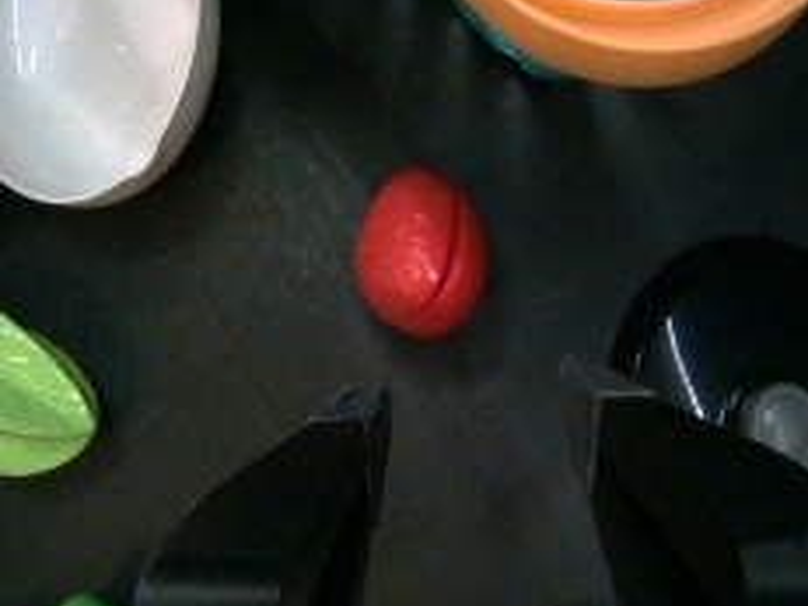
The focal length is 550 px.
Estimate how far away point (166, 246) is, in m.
0.25
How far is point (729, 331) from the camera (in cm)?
22.5
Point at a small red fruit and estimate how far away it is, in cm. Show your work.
Location: (421, 253)
Edge pixels: (360, 224), (486, 287)
Size in the image = sqrt((486 - 360)^2 + (287 - 224)^2) = 141 px
Real size ≈ 5.1 cm
Depth = focal length * real size / size in the image = 550 * 5.1 / 141 = 19.9 cm
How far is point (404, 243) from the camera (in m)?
0.20
